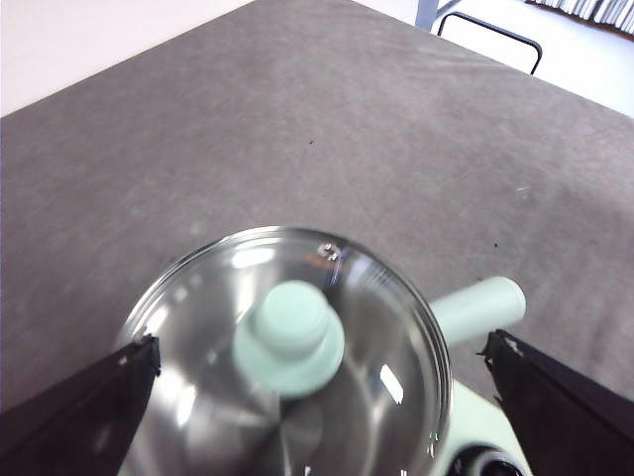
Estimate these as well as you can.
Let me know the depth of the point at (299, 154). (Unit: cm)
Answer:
53.5
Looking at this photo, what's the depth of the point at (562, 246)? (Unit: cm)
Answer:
48.4
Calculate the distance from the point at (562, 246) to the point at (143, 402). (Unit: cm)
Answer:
47.8
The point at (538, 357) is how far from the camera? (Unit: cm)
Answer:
10.2
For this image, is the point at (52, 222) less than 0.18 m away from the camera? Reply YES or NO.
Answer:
NO.
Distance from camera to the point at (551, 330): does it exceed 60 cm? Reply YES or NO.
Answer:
NO.
